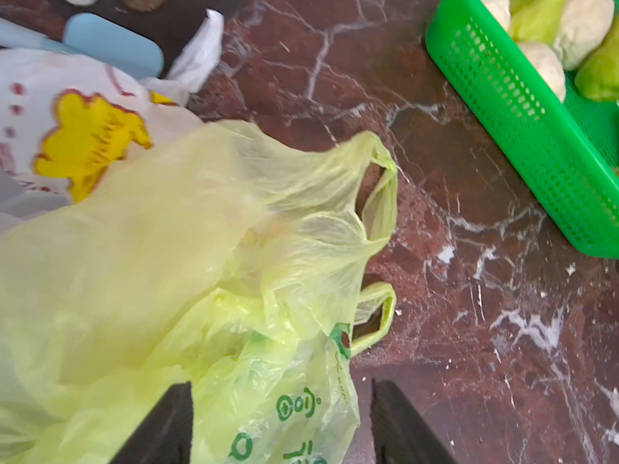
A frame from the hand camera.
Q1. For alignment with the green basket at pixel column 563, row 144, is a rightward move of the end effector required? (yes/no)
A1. yes

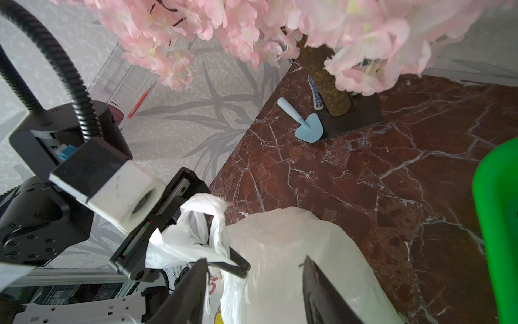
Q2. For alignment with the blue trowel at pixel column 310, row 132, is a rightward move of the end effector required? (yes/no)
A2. yes

